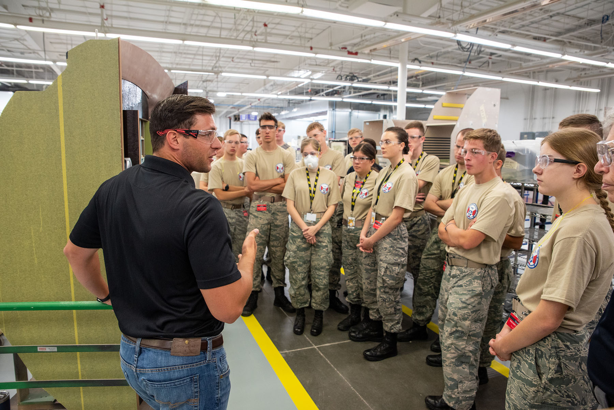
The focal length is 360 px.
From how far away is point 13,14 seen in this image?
6801 millimetres

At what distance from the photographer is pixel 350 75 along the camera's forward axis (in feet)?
46.5

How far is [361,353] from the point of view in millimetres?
3148

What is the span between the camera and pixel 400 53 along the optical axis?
9898mm

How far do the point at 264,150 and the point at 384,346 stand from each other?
2.37m

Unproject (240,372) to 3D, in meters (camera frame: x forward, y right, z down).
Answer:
(2.86, -0.53, 1.34)

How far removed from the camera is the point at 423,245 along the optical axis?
3682 mm

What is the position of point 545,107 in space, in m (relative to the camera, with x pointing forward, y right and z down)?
(15.94, 10.62, -4.32)

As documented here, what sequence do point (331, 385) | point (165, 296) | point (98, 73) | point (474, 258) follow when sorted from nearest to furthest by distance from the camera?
point (165, 296), point (98, 73), point (474, 258), point (331, 385)

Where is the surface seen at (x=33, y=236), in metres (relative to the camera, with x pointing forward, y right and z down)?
(1.91, -1.46, 0.17)

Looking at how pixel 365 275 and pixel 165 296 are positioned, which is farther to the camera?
pixel 365 275

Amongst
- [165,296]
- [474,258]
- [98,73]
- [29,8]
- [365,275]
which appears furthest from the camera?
[29,8]

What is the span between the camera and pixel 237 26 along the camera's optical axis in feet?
34.4

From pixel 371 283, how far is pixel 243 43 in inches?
255

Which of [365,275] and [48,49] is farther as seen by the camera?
[48,49]

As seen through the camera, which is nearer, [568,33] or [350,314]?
[350,314]

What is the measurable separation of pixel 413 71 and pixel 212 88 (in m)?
11.6

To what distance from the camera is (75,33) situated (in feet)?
22.8

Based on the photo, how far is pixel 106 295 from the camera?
5.50 feet

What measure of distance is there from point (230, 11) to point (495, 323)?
26.6ft

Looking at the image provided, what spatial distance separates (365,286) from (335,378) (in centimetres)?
87

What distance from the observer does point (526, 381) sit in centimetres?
153

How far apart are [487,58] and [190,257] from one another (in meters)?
14.0
